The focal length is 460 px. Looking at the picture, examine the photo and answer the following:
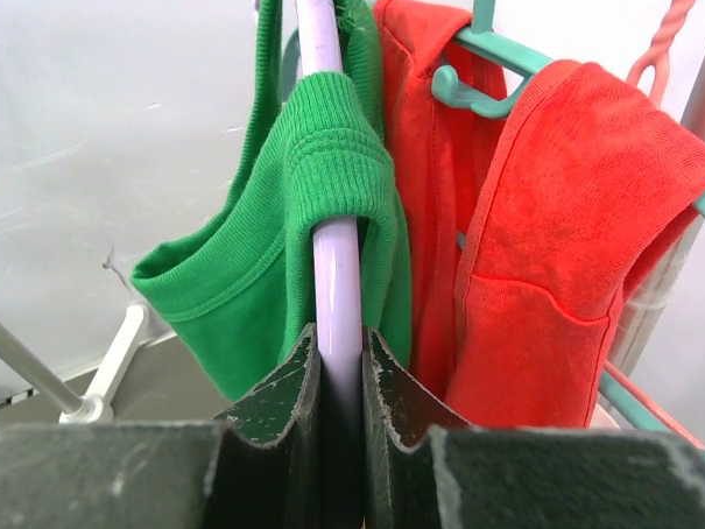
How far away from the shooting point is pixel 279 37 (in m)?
0.161

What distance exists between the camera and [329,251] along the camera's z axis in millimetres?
114

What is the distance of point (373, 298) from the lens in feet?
0.464

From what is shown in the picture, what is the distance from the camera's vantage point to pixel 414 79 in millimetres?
162

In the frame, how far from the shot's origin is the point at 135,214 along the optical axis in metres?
0.632

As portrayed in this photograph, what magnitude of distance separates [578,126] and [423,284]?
0.113m

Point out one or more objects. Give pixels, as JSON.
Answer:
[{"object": "hanger", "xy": [337, 283]}]

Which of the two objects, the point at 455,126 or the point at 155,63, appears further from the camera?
the point at 155,63

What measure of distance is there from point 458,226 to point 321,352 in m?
0.106

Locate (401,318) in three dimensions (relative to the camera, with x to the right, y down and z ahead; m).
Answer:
(0.019, 0.021, 0.179)

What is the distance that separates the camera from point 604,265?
0.397ft

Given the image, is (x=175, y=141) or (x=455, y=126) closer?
(x=455, y=126)

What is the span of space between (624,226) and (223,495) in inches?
4.59

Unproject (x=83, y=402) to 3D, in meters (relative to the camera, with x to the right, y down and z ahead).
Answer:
(-0.342, 0.176, 0.575)

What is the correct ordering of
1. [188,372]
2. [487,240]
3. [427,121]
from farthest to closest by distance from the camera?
[188,372] → [427,121] → [487,240]

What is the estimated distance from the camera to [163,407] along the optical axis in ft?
1.989

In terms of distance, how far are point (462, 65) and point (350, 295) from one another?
100 mm

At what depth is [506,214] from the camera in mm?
138
